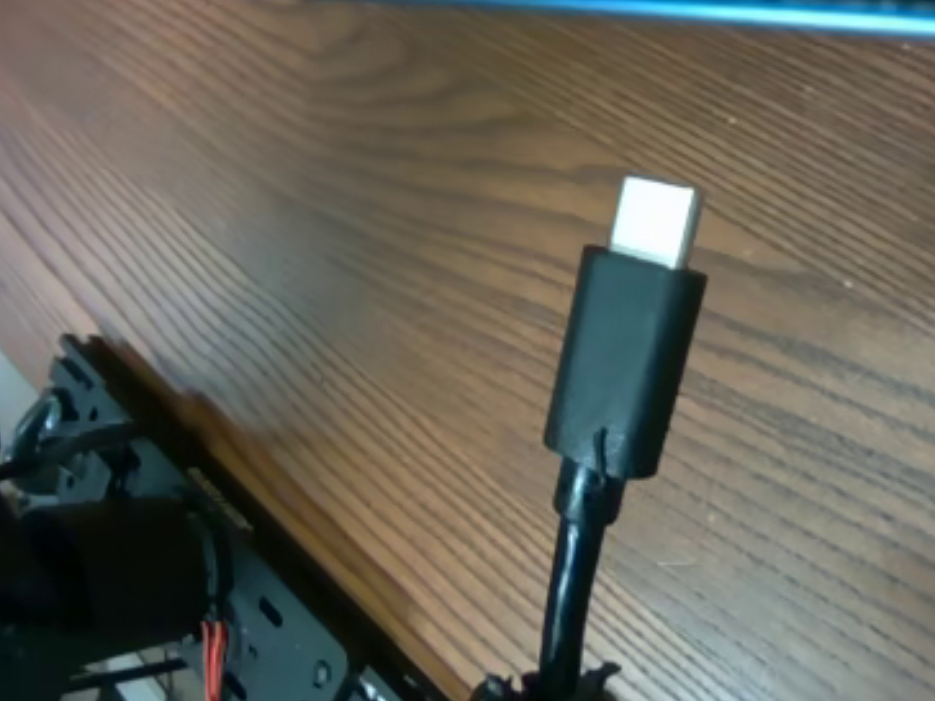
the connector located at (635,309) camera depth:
0.08 m.
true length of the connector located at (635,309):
0.03 m.
